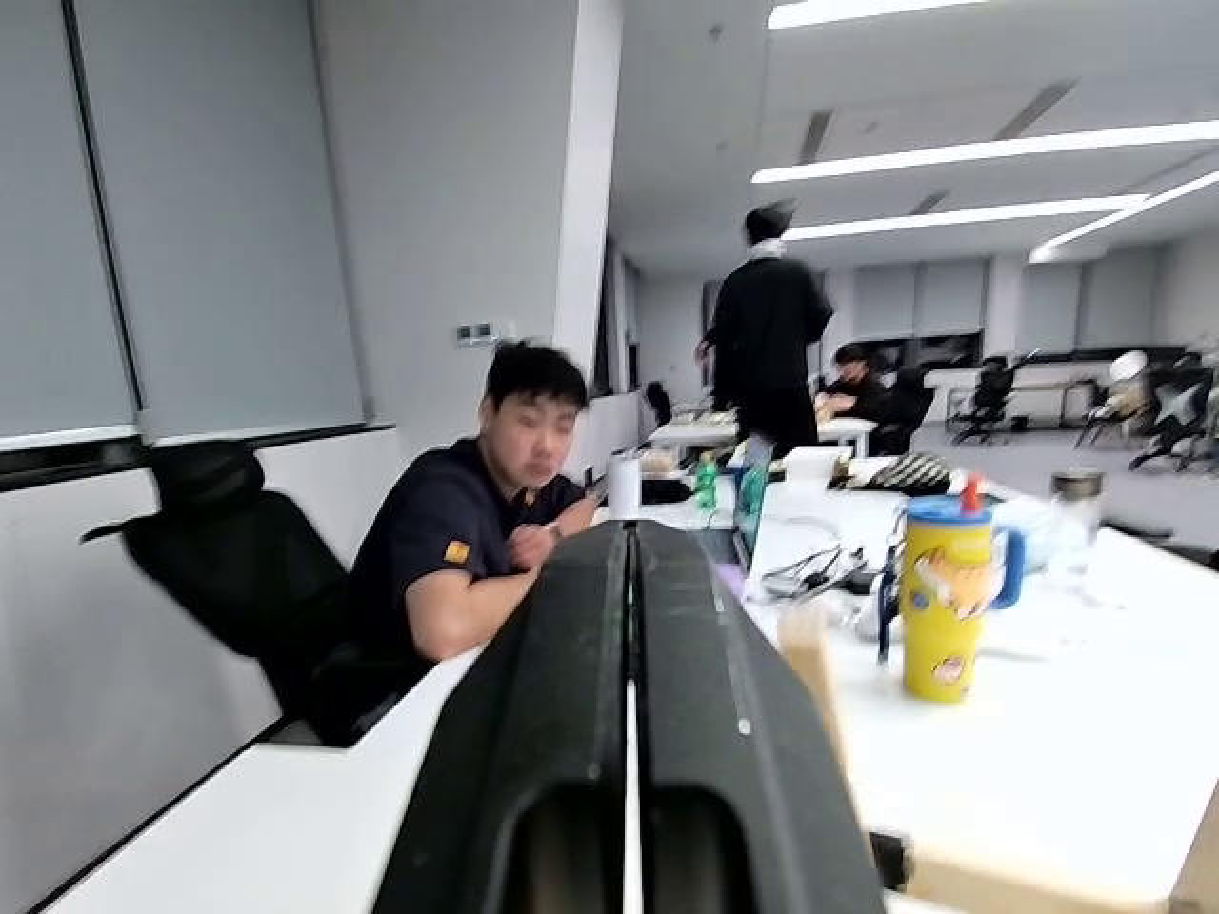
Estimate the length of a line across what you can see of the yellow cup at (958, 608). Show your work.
Real size ≈ 20.3 cm
Edges: (950, 700), (967, 513)
Size in the image = sqrt((967 - 950)^2 + (700 - 513)^2) = 188 px
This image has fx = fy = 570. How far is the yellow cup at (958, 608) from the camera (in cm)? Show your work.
Distance = focal length * real size / size in the image = 570 * 20.3 / 188 = 61.5 cm
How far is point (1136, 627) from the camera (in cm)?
75.3
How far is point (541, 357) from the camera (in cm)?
105.4
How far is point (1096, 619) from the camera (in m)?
0.785
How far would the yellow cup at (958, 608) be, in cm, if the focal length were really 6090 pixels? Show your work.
Distance = focal length * real size / size in the image = 6090 * 20.3 / 188 = 657.6 cm
